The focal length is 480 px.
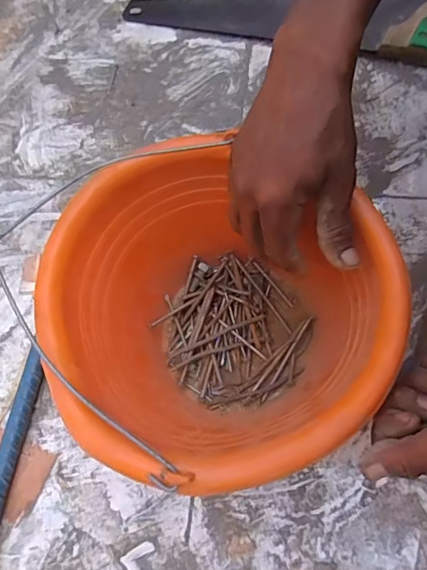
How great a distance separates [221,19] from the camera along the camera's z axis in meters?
0.625

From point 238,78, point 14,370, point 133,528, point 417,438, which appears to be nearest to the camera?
point 417,438

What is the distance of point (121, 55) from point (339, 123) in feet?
1.470

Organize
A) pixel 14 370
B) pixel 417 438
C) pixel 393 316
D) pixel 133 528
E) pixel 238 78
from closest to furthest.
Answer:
pixel 417 438 → pixel 393 316 → pixel 133 528 → pixel 14 370 → pixel 238 78

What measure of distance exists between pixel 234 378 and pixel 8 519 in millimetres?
238

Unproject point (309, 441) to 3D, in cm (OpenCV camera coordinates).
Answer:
(5.9, 9.5, 29.8)

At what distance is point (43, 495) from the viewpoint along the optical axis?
18.06 inches

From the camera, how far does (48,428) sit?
0.478 metres

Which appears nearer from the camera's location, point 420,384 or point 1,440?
point 420,384

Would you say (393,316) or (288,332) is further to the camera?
(288,332)

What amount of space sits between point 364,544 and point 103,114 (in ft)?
1.790

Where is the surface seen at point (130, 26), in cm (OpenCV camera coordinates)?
(-11.5, -35.9, 64.2)

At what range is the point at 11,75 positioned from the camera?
25.21 inches

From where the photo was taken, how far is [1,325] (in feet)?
1.708

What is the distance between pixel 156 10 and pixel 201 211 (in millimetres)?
389

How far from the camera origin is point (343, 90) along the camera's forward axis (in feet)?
0.920

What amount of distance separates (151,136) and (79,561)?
0.449 m

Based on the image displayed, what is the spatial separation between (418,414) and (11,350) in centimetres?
39.7

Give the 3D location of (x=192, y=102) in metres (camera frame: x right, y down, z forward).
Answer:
(-0.026, -0.231, 0.589)

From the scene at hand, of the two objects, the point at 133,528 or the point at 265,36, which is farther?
the point at 265,36

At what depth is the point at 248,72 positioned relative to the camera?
0.592m

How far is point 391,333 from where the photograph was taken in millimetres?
304

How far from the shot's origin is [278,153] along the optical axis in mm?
293
